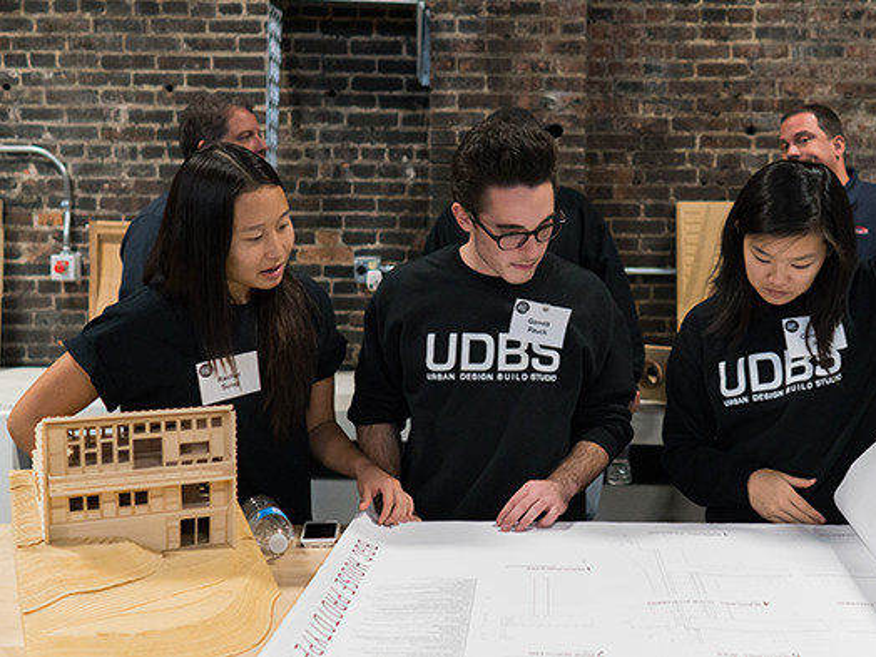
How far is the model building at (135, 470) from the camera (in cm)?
116.0
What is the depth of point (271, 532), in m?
1.330
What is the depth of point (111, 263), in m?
3.543
